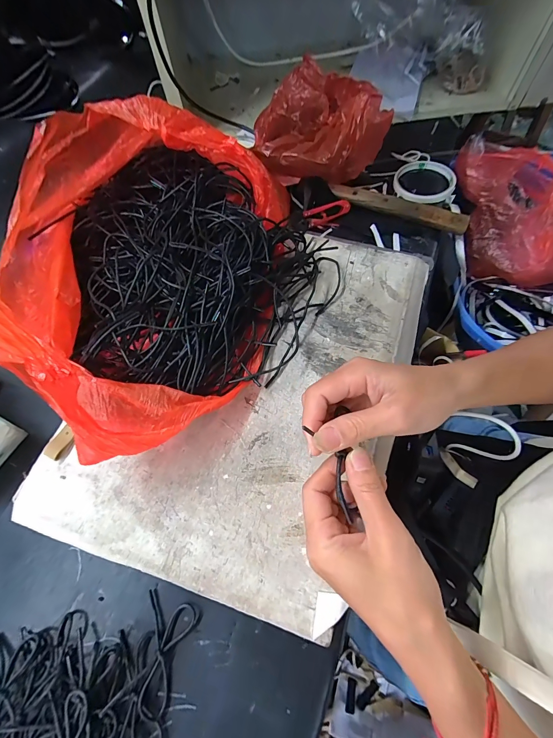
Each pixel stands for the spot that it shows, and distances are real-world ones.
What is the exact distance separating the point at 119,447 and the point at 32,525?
0.128 metres

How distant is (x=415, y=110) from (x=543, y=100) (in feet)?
0.791

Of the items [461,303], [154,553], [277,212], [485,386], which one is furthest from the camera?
[461,303]

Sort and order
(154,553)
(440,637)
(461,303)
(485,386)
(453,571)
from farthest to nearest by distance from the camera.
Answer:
(461,303), (453,571), (154,553), (485,386), (440,637)

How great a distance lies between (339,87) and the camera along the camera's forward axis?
46.9 cm

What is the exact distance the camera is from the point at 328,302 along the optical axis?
0.368 m

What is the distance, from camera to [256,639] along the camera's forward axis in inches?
10.07

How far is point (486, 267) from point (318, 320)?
442mm

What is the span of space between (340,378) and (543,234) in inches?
22.57

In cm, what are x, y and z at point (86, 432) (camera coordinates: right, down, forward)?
(-13.4, 4.5, 22.5)

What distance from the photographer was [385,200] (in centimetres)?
43.7

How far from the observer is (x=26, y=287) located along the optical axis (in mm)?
340

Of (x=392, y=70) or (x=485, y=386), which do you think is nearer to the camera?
(x=485, y=386)

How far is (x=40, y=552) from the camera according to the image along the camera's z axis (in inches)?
11.60

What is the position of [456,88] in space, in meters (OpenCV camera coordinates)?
(0.308, -0.480, 0.546)

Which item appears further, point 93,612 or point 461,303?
point 461,303

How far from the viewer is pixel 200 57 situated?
0.665m

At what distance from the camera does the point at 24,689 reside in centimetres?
24.2

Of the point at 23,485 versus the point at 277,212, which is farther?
the point at 277,212

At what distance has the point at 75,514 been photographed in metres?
0.280

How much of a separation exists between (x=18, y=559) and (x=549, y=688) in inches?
16.13

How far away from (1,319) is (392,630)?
0.330 meters

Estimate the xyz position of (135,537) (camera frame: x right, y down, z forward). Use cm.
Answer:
(-12.0, 14.2, 27.0)
